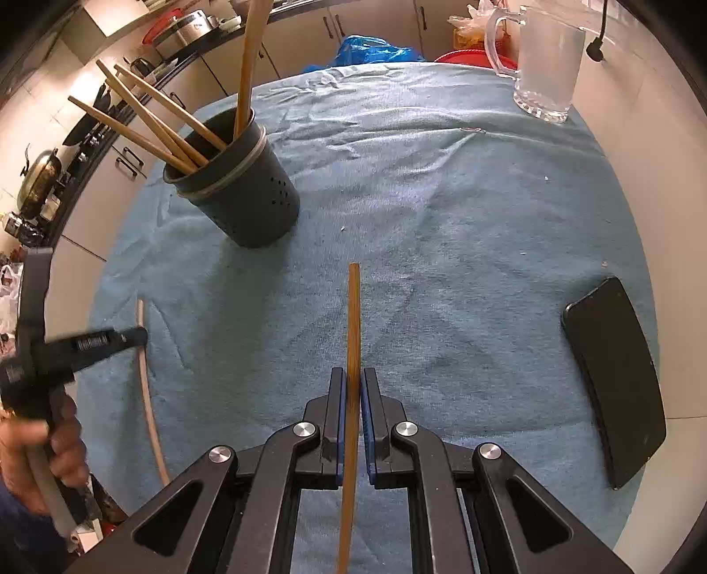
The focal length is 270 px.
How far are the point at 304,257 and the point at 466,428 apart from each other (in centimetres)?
17.4

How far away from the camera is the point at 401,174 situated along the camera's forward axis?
8.63 inches

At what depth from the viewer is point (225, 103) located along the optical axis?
1.227 ft

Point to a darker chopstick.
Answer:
(353, 326)

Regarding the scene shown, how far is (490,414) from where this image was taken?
148mm

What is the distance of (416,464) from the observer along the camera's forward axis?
0.067 metres

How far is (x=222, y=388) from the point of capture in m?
0.196

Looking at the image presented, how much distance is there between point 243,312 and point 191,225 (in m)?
0.146

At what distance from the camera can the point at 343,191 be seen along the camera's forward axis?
227mm

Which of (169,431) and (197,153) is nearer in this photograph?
(197,153)

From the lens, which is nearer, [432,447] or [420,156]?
[432,447]

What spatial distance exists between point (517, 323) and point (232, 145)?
221mm

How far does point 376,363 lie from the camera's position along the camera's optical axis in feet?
0.577

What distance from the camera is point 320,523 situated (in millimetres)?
146

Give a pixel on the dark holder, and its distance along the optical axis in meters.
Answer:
(248, 198), 0.175 meters

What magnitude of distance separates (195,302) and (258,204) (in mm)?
115

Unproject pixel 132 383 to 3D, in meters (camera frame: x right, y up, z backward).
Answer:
(-0.240, -0.086, -0.221)

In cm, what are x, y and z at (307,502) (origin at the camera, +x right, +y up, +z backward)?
(-2.9, -14.0, -15.3)

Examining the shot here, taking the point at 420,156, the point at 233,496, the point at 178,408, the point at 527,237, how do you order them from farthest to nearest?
1. the point at 420,156
2. the point at 178,408
3. the point at 527,237
4. the point at 233,496
